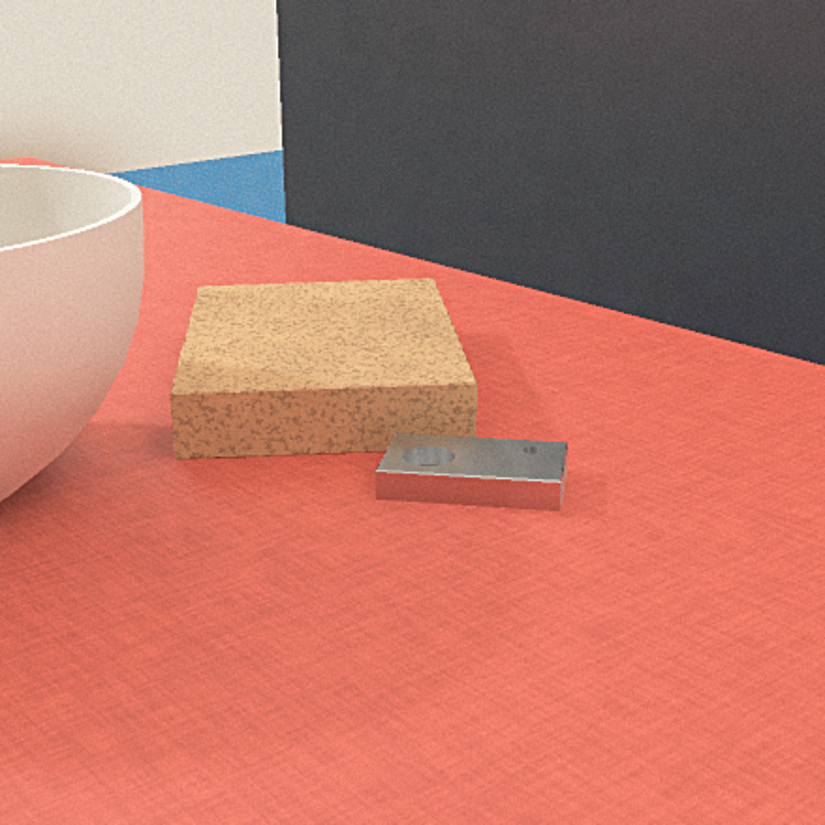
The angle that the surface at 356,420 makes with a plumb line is 0°.
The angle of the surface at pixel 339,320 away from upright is 90°.
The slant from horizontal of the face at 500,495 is 90°.
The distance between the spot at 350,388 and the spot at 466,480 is 7 cm.
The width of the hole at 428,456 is 2 cm.
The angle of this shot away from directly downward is 70°.
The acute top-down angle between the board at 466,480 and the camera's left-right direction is 10°.
